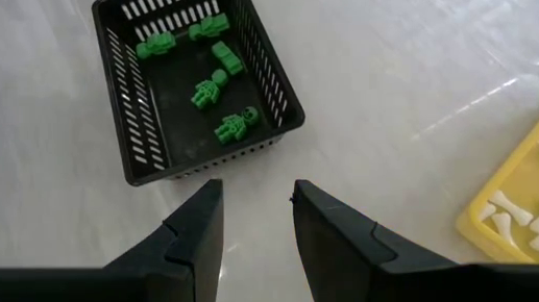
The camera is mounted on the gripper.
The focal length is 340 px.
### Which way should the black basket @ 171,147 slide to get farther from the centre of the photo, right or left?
Left.

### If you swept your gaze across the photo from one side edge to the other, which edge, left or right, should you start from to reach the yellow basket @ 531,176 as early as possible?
Right.

